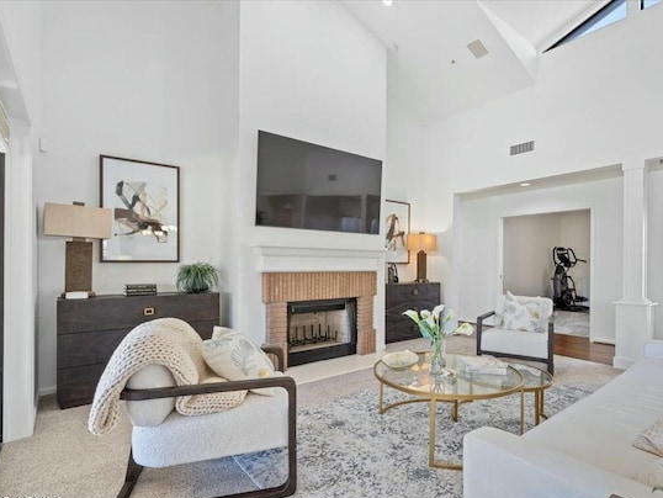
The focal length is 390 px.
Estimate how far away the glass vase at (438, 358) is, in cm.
283.2
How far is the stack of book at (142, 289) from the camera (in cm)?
358.8
